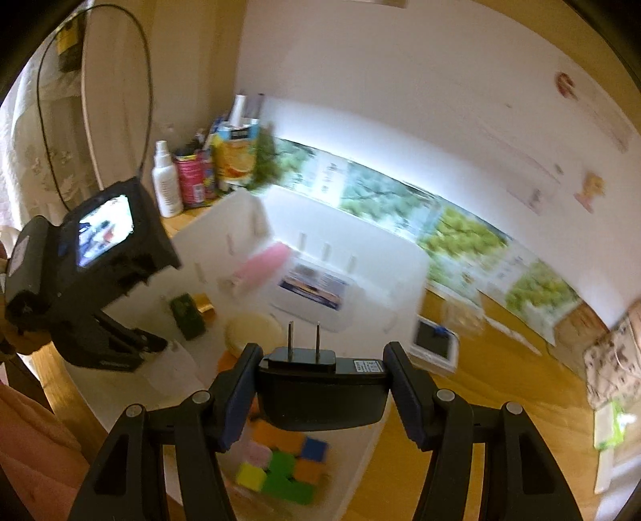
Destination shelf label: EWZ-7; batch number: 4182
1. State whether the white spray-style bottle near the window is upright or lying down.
Upright
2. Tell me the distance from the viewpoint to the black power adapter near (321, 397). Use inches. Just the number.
3.6
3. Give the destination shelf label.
EWZ-7
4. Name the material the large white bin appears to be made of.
Plastic
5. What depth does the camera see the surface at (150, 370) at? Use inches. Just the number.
7.8
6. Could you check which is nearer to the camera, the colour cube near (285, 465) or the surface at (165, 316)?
colour cube near (285, 465)
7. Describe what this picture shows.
A black gripper holds a black power adapter above a white bin of assorted items, including colourful blocks, on a wooden surface, with a second handheld device with a lit screen at the left.
